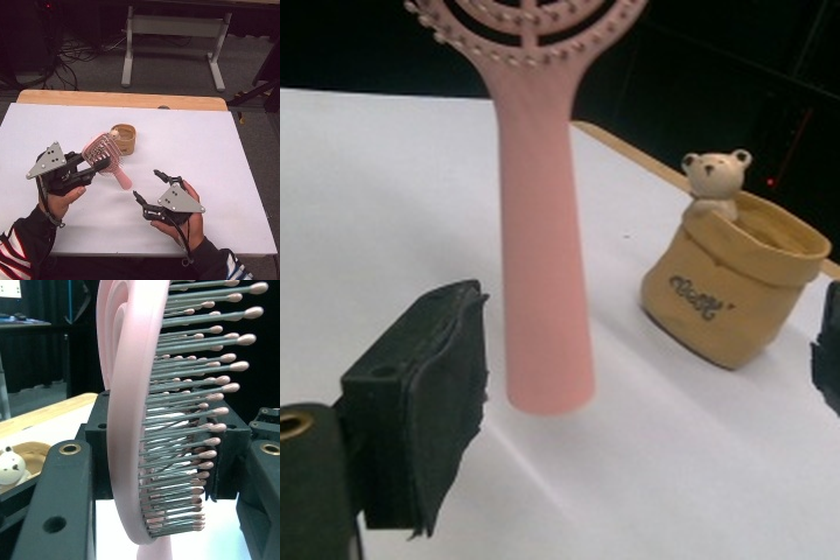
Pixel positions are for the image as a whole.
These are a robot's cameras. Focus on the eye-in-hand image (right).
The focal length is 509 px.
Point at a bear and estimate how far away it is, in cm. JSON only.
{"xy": [715, 178], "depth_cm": 25.2}
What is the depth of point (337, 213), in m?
0.302
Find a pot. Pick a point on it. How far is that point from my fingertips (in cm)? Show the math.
Where the fingertips would meet: at (648, 309), depth ≈ 11.2 cm
Pot: at (727, 290), depth ≈ 26.0 cm
Ahead = object depth - fingertip depth = 26.0 - 11.2 = 14.8 cm
Right of the fingertips ≈ 5.2 cm
Down from the fingertips ≈ -0.1 cm
Straight-line distance = sqrt(ahead^2 + right^2 + down^2) = sqrt(14.8^2 + 5.2^2 + (-0.1)^2) = 15.7 cm
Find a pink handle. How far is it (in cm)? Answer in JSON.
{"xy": [545, 255], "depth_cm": 15.9}
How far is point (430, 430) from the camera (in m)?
0.070
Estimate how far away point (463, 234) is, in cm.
32.4
